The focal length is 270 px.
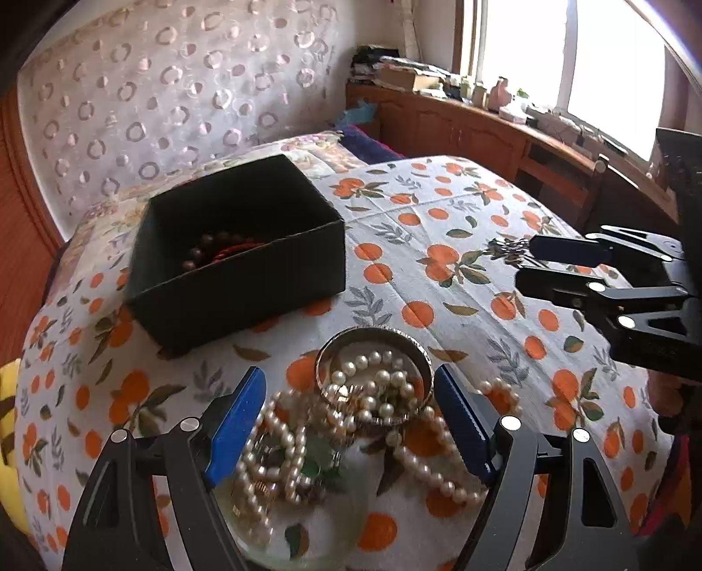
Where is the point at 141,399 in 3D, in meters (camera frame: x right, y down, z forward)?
(-0.133, 0.063, 0.124)

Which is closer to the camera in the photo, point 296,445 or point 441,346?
point 296,445

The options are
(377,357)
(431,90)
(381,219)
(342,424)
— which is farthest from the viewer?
(431,90)

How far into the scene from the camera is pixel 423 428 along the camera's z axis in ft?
0.406

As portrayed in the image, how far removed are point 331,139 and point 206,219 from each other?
119.0 centimetres

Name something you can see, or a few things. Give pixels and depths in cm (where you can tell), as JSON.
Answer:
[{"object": "metal bangle", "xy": [375, 347]}, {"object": "hair comb", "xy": [509, 251], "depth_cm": 21.4}, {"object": "open black box", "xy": [246, 281], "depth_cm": 13.3}, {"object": "orange-print bedspread", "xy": [439, 229], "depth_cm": 23.2}]

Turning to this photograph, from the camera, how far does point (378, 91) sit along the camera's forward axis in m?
1.467

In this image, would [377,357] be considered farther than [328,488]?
Yes

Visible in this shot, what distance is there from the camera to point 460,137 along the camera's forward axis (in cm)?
116.5

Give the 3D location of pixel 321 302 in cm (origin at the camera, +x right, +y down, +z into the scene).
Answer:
(-1.9, 0.2, 17.6)

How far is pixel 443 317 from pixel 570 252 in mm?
103

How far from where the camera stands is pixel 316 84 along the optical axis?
1561 mm

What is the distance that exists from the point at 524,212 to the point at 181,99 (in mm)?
2015

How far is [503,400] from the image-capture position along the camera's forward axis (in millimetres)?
130

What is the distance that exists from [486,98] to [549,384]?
168.8 centimetres

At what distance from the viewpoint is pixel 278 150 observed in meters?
1.059

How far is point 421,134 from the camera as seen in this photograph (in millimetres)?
1385

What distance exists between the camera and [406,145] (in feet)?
4.997
